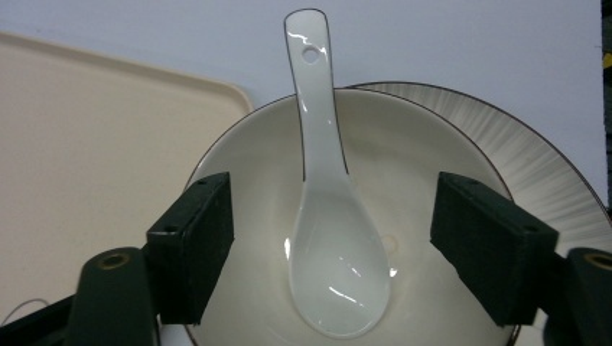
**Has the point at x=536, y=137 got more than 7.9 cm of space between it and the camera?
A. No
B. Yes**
B

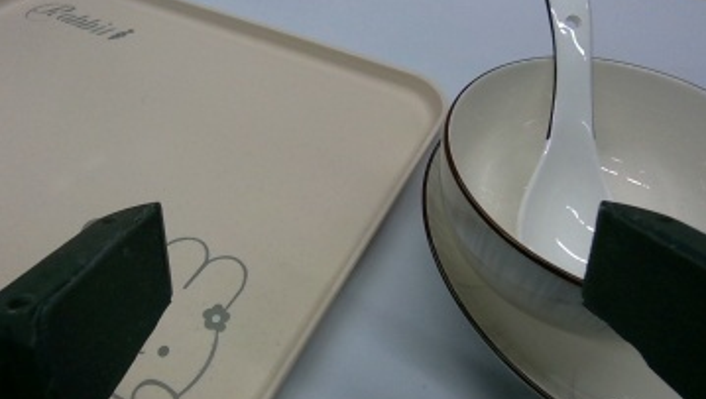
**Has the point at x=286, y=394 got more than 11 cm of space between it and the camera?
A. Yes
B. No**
A

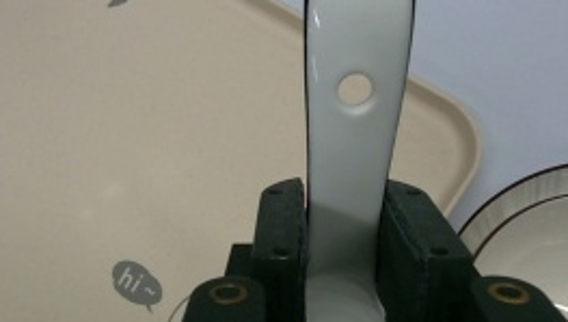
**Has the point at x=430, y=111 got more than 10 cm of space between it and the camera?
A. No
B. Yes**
B

